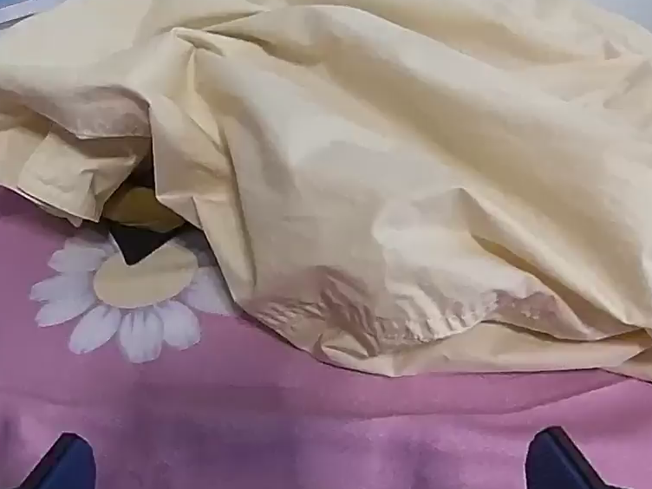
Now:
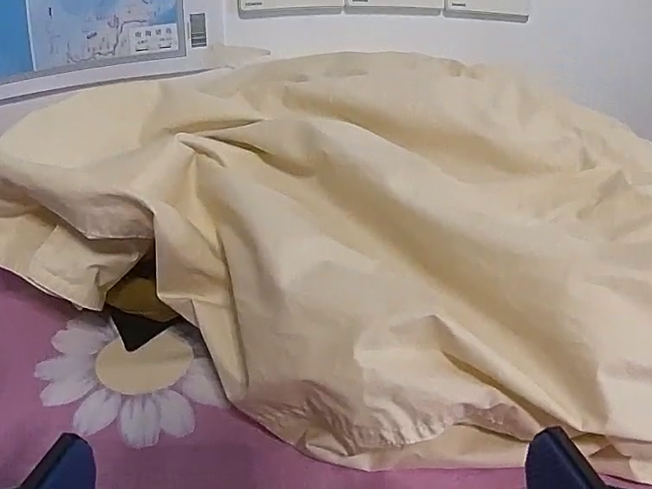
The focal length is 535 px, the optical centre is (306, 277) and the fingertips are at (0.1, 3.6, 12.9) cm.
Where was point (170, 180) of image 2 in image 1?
[167, 74]
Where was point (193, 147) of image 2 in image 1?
[191, 41]
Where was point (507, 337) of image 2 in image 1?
[541, 219]
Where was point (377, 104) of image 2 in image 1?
out of view
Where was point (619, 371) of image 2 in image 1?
out of view
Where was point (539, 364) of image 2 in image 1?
[577, 248]
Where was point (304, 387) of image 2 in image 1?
[319, 277]
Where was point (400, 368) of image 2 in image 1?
[426, 250]
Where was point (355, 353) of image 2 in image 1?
[374, 231]
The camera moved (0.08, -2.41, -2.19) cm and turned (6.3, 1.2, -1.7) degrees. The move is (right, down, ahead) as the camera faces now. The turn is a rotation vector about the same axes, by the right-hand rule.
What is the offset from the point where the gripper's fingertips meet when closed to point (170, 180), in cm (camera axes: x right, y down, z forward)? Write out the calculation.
Match in image 1: (167, 74)
Lens distortion: too large to triangulate
Estimated depth: about 27.9 cm
Right of the camera: about -7.3 cm
Down from the camera: about -5.2 cm
From the fingertips = (right, down, depth) - fingertips = (-7.3, -5.2, 27.9) - (0.1, 3.6, 12.9) = (-7.4, -8.8, 15.0) cm
Between the fingers? no
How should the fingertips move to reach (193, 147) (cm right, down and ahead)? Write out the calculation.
Match in image 1: (191, 41)
Lens distortion: too large to triangulate
Estimated depth: about 29.1 cm
Right of the camera: about -6.3 cm
Down from the camera: about -7.3 cm
From the fingertips = (right, down, depth) - fingertips = (-6.3, -7.3, 29.1) - (0.1, 3.6, 12.9) = (-6.4, -10.9, 16.2) cm
Between the fingers? no
